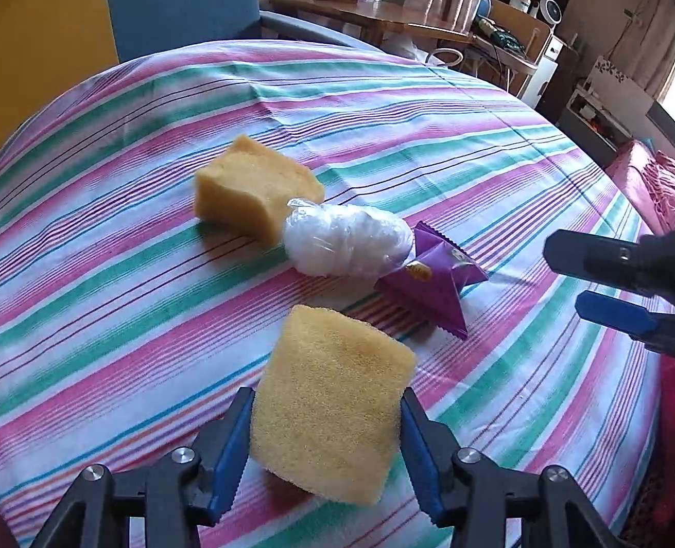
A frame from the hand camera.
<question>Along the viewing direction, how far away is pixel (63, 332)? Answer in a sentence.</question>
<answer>Measured from the camera, pixel (63, 332) is 13.5 cm away.</answer>
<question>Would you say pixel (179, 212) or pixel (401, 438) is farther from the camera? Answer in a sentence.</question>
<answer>Between pixel (179, 212) and pixel (401, 438), the object deeper in the scene is pixel (179, 212).</answer>
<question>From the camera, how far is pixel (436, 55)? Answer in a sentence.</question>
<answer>Pixel (436, 55) is at a depth of 83.7 cm.</answer>
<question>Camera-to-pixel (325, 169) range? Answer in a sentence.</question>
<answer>From the viewpoint of this photo, pixel (325, 169) is 23.9 cm away.</answer>
